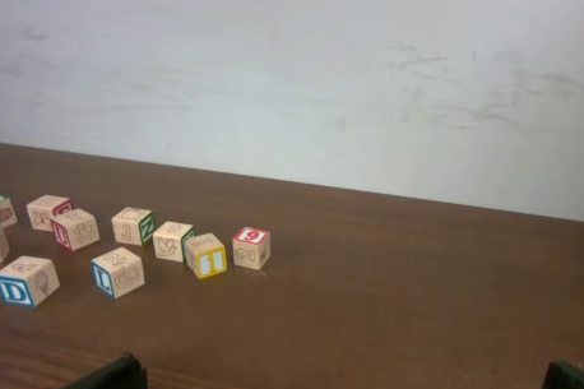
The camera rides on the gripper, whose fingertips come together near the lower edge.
**Could you tell me how far to the left or right the top block at x=134, y=223 is from the fingers? In cm, please. Positive means left.**
22.2

**Measured only along the gripper's pointing direction, how far away from the fingertips is the top block at x=134, y=223? In cm, please.**
32.6

